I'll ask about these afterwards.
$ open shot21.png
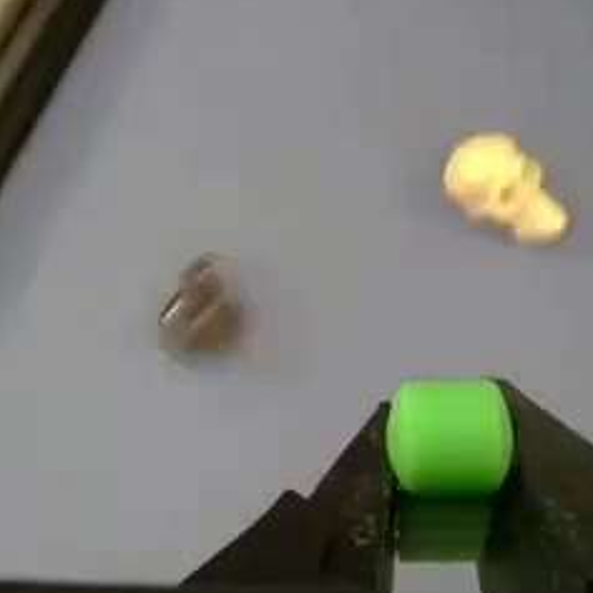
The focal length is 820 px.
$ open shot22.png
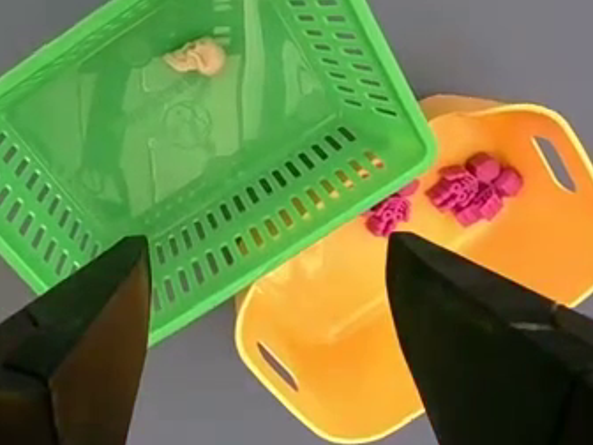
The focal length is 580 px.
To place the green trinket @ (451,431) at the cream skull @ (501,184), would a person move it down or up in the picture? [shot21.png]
Up.
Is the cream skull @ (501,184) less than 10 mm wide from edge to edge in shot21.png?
No.
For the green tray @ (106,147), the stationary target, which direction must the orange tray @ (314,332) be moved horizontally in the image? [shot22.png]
Left.
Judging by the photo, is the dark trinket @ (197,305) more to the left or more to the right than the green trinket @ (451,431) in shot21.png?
Left.
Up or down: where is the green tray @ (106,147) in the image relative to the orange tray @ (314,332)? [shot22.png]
Up.
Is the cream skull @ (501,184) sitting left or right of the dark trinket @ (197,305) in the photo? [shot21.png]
Right.
